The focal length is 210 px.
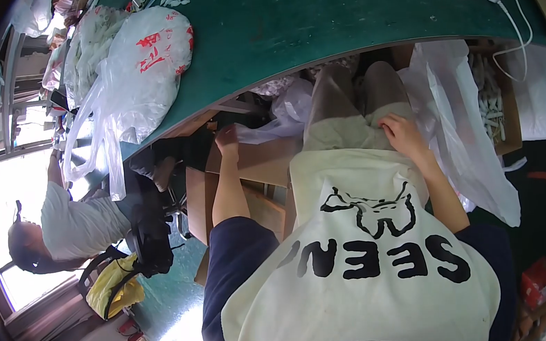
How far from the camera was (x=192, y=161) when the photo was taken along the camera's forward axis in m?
1.481

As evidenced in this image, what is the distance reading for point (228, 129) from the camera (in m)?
0.620

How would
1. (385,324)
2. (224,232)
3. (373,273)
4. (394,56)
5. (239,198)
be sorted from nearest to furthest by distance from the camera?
(385,324) < (373,273) < (224,232) < (239,198) < (394,56)

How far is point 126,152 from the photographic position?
42.5 cm

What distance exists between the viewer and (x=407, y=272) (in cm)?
14.1

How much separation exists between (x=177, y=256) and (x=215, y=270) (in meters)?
1.679

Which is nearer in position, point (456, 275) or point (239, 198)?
point (456, 275)

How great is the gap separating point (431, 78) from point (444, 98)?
108 millimetres

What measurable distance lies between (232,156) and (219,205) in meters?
0.166

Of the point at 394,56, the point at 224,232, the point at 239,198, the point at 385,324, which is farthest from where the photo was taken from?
the point at 394,56

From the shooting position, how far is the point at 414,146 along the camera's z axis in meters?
0.349

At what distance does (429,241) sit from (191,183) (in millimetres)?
1044

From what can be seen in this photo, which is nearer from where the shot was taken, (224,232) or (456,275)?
(456,275)

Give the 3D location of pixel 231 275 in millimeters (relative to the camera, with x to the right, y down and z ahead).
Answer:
(-51, 124, 229)

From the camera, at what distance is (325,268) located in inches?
7.18

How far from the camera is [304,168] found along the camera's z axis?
1.629ft

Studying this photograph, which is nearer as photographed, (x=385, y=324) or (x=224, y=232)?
(x=385, y=324)

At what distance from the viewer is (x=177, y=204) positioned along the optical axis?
4.130 ft

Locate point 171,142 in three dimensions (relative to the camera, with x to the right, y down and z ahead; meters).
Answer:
(-0.719, -0.202, 1.376)

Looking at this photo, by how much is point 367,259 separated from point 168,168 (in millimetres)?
1386

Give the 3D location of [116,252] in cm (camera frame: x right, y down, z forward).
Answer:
(-87.7, 42.8, 87.6)

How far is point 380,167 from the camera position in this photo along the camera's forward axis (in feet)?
1.431

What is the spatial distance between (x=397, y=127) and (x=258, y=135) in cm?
50.0
